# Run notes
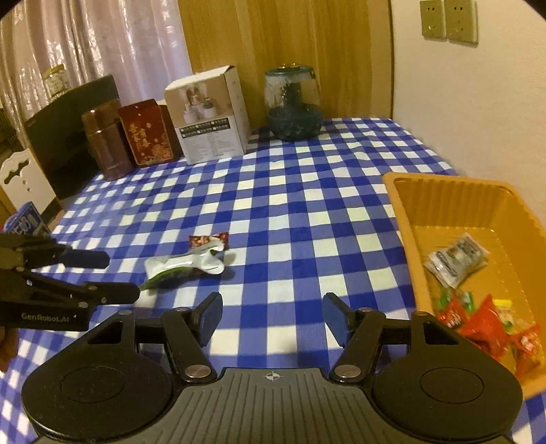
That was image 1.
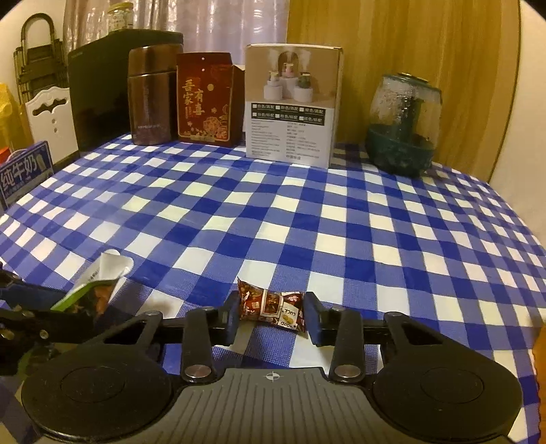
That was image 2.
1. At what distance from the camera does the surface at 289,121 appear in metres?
0.342 m.
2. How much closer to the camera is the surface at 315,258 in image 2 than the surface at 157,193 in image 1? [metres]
0.250 m.
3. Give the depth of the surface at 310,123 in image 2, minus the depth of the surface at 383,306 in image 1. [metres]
0.104 m.
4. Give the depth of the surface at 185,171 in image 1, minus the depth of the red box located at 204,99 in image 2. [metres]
0.129 m.
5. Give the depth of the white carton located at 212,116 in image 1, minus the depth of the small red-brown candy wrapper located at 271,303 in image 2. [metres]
0.310 m.
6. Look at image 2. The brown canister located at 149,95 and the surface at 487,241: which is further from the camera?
The brown canister located at 149,95.
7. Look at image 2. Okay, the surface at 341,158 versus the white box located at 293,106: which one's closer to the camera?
The white box located at 293,106.
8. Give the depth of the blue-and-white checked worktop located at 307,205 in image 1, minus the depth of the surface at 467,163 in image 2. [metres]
-0.063 m.
